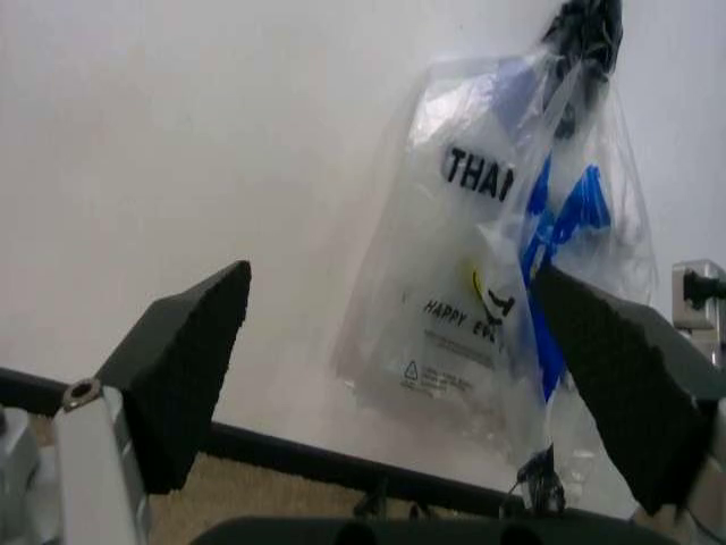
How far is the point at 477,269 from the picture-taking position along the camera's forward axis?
18.01 inches

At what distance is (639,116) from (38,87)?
27.18 inches

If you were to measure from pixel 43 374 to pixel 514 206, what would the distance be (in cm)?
65.0

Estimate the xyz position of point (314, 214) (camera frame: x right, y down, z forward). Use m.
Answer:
(-0.058, -0.057, 0.462)

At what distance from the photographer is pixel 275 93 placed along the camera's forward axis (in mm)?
409

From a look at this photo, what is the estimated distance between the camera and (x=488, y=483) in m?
0.669

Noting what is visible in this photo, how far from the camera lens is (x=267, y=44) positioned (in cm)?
39.2

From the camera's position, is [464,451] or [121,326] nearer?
[121,326]

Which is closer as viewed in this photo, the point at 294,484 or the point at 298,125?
the point at 298,125

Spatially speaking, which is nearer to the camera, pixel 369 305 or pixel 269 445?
pixel 369 305

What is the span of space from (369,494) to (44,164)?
0.575 m

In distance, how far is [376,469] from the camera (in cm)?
62.6

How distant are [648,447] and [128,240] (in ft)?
1.692

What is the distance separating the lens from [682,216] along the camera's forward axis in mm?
507

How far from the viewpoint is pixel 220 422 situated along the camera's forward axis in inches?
22.21

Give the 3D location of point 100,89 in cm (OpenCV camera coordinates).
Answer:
(-28.2, -15.0, 39.3)

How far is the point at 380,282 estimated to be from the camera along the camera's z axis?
44.5cm

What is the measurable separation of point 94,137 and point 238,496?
413 millimetres

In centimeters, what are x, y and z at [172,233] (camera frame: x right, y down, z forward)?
(-23.4, -3.9, 45.5)

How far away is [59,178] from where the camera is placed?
0.422 metres

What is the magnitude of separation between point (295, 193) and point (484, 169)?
0.224m
